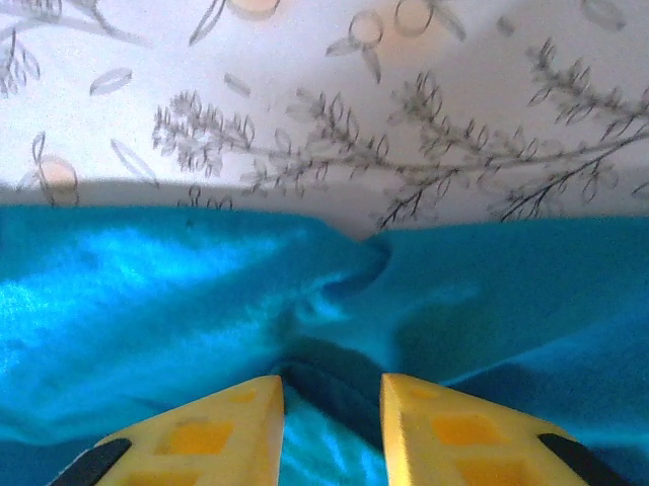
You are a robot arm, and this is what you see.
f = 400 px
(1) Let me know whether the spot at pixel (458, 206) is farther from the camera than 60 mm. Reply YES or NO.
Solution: YES
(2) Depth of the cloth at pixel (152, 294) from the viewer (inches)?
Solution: About 4.0 in.
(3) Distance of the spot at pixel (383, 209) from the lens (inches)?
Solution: That's 3.6 in.
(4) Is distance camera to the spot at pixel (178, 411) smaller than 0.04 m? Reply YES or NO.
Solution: NO
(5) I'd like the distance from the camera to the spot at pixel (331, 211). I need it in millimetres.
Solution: Around 94 mm.
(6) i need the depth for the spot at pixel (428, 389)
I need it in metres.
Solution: Maybe 0.080 m.
